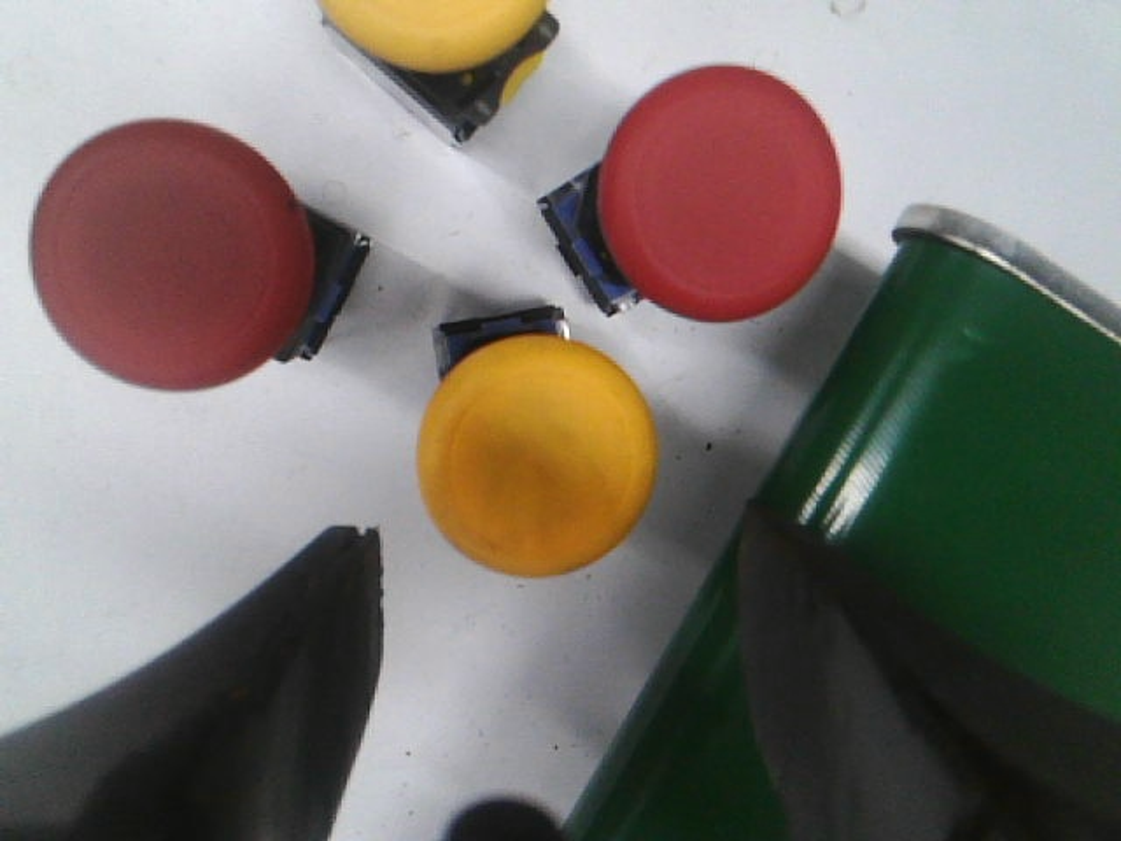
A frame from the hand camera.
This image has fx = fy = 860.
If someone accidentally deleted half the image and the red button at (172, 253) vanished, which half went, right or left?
left
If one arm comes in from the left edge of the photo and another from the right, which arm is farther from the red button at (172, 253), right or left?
right
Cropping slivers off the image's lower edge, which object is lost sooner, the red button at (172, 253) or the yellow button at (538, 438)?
the yellow button
